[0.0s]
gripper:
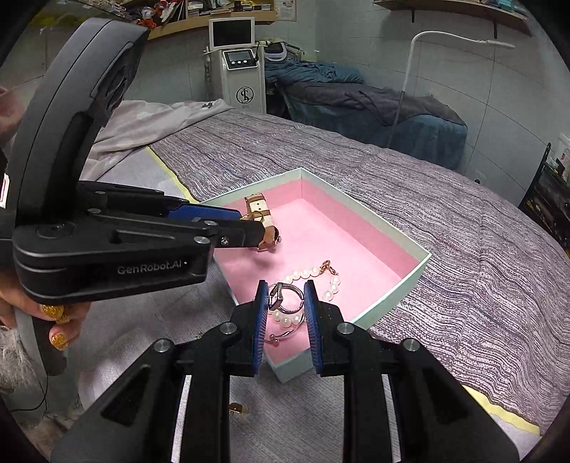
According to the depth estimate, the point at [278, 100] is 172 centimetres from the camera.
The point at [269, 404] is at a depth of 12 centimetres.
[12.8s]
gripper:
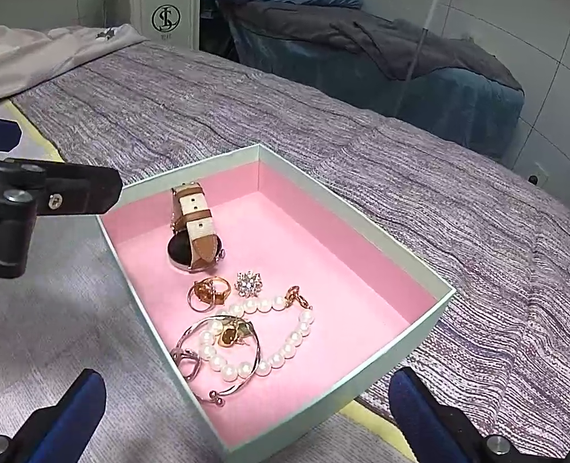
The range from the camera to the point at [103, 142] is 36 centimetres.
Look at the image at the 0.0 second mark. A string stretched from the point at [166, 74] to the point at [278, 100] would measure 107 centimetres.
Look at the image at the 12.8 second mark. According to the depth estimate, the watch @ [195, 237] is 21 centimetres from the camera.
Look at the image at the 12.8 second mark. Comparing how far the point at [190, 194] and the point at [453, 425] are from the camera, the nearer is the point at [453, 425].
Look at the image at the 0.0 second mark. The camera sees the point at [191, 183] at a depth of 35 centimetres.
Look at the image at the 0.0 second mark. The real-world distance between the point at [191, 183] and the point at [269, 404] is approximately 35 centimetres.
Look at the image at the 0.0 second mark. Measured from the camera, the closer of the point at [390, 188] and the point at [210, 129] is the point at [390, 188].
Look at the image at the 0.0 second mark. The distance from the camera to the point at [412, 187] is 32 centimetres.
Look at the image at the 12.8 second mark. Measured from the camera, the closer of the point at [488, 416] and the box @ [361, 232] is the point at [488, 416].
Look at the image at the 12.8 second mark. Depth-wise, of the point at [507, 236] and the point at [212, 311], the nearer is the point at [212, 311].
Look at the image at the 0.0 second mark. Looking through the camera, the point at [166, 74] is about 134 centimetres away.
